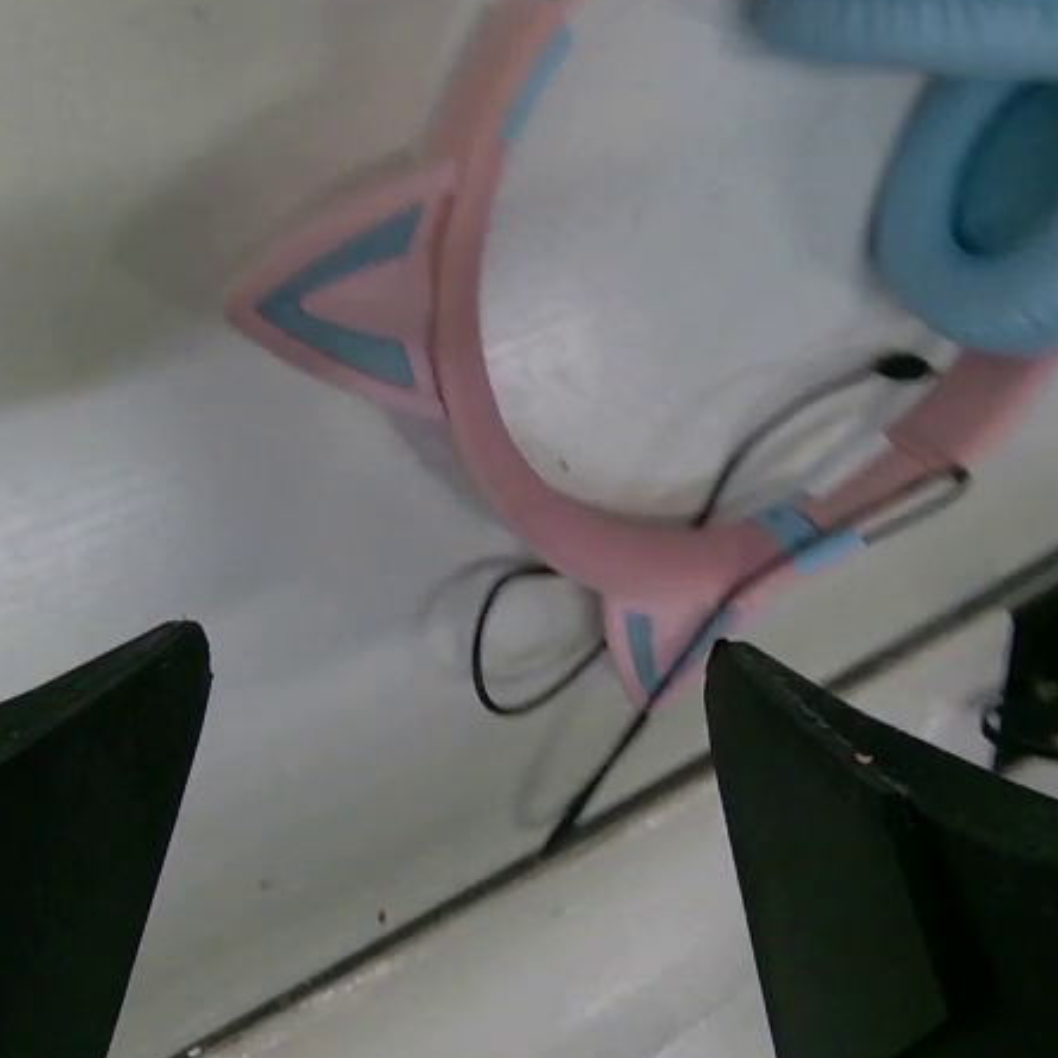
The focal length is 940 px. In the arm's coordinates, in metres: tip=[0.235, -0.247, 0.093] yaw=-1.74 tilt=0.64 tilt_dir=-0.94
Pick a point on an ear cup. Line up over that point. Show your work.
Ear cup: at (947, 20)
Where the gripper would land: (301, 482)
Error right in the image ~ 0.111 m
Error up in the image ~ 0.094 m
Image right, in the arm's axes = (cos(yaw), sin(yaw)) = (cos(-1.74), sin(-1.74)) = (-0.168, -0.986)
Image up, in the arm's axes = (-sin(yaw), cos(yaw)) = (0.986, -0.168)
Move = error right * image right + error up * image up = 0.111 * (-0.168, -0.986) + 0.094 * (0.986, -0.168) = (0.074, -0.125) m
New position = tip + move = (0.235, -0.247) + (0.074, -0.125) = (0.309, -0.372) m
Length of the move = sqrt(0.074**2 + (-0.125)**2) = 0.145 m
Lined up before moving (within 0.02 m)? 0.145 >= 0.02, so no
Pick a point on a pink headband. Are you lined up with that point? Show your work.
Pink headband: at (364, 298)
Where the gripper would land: (301, 482)
Error right in the image ~ 0.008 m
Error up in the image ~ 0.045 m
Image right, in the arm's axes = (cos(yaw), sin(yaw)) = (cos(-1.74), sin(-1.74)) = (-0.168, -0.986)
Image up, in the arm's axes = (-sin(yaw), cos(yaw)) = (0.986, -0.168)
Move = error right * image right + error up * image up = 0.008 * (-0.168, -0.986) + 0.045 * (0.986, -0.168) = (0.043, -0.015) m
New position = tip + move = (0.235, -0.247) + (0.043, -0.015) = (0.278, -0.262) m
Length of the move = sqrt(0.043**2 + (-0.015)**2) = 0.046 m
Lined up (within 0.02 m)? 0.046 >= 0.02, so no
